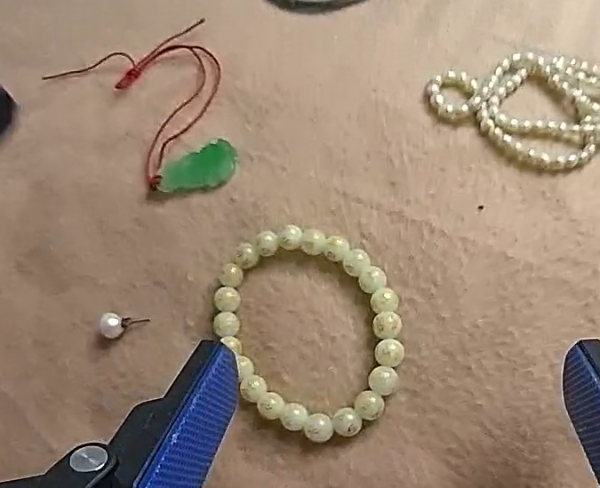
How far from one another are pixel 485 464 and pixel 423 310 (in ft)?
0.15

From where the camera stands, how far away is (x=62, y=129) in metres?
0.23

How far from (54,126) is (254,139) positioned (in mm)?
107

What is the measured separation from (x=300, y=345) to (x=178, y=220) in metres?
0.07

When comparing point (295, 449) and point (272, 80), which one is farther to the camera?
point (272, 80)

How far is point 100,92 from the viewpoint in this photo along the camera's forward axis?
9.11 inches

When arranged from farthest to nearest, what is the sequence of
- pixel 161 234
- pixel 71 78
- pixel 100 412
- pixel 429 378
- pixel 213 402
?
pixel 71 78 > pixel 161 234 > pixel 100 412 > pixel 429 378 > pixel 213 402

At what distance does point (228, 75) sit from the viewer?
21.2 centimetres

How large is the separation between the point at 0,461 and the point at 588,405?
19.4 cm

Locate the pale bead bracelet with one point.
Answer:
[308,331]

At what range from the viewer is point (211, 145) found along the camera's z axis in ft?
0.64

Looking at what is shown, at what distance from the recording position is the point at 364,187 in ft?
0.56

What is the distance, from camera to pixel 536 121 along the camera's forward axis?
16.3cm

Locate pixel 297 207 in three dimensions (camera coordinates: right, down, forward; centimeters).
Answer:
(-0.1, -1.2, 17.5)

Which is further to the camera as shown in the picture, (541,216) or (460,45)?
(460,45)

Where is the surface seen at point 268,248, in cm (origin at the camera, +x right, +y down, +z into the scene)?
(-1.0, 0.1, 16.6)

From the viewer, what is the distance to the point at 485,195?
157 mm

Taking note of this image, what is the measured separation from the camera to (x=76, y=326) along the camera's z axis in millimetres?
184
